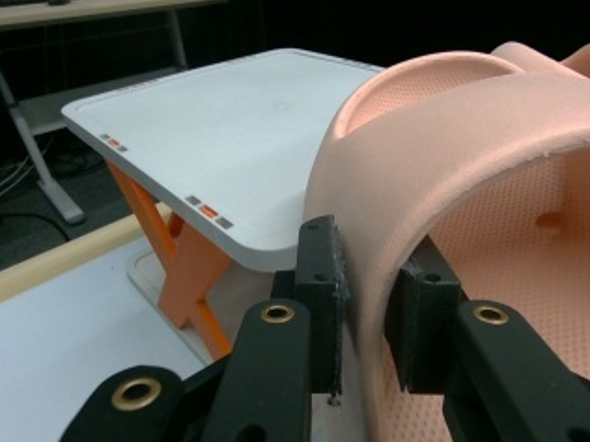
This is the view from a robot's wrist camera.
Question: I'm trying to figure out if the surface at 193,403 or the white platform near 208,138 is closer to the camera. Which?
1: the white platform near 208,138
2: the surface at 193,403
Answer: 2

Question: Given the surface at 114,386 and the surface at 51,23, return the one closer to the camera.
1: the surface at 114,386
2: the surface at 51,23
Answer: 1

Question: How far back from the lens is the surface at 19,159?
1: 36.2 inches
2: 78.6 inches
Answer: 2

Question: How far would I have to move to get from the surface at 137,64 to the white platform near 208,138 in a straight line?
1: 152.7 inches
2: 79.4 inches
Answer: 2

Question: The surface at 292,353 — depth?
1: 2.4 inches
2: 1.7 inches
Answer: 1

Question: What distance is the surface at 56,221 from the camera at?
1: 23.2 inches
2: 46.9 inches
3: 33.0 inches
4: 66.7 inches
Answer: 4

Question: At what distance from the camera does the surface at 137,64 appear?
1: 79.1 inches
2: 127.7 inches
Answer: 1

